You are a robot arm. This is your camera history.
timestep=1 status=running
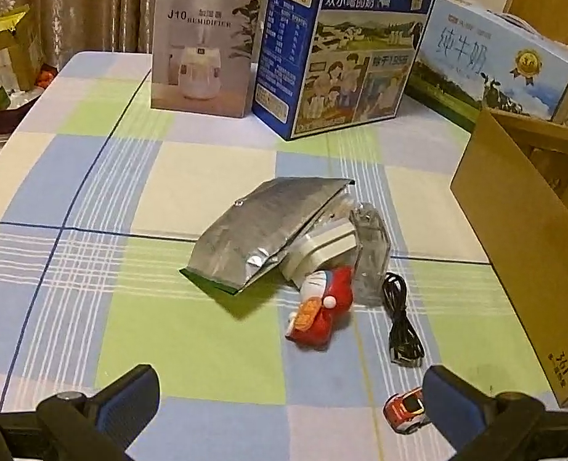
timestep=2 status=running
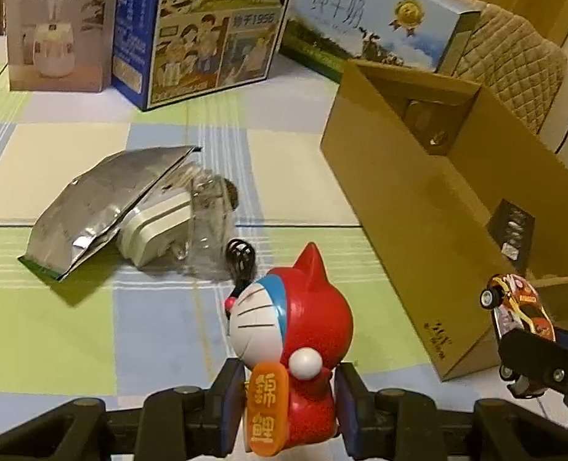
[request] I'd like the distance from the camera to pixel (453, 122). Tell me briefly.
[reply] Estimated at 611 millimeters.
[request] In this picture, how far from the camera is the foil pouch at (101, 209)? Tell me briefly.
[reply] Looks like 364 millimeters.
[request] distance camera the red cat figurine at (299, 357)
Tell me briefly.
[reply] Estimated at 136 millimeters.
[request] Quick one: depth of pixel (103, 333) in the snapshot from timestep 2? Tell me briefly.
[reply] The camera is 334 millimeters from pixel (103, 333) in the snapshot from timestep 2.
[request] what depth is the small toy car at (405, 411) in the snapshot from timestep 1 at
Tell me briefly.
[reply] Estimated at 326 millimeters.
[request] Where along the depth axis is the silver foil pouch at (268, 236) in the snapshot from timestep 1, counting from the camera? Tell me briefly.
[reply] The silver foil pouch at (268, 236) in the snapshot from timestep 1 sits about 408 millimeters away.
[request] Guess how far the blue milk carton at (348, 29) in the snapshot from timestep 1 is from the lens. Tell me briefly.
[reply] I'd say 542 millimeters.
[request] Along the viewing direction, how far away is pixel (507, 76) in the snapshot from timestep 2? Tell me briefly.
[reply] The depth is 878 millimeters.
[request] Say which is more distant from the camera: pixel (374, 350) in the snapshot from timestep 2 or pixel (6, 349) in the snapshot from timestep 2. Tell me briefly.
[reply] Pixel (374, 350) in the snapshot from timestep 2 is further away.
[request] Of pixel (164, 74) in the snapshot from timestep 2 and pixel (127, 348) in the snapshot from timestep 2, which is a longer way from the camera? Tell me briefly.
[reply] Pixel (164, 74) in the snapshot from timestep 2, it's more distant.
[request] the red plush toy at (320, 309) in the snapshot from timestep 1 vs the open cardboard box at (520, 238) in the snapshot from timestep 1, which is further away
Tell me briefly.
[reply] Probably the open cardboard box.
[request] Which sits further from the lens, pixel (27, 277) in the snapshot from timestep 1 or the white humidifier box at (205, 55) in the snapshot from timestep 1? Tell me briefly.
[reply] The white humidifier box at (205, 55) in the snapshot from timestep 1 is farther.
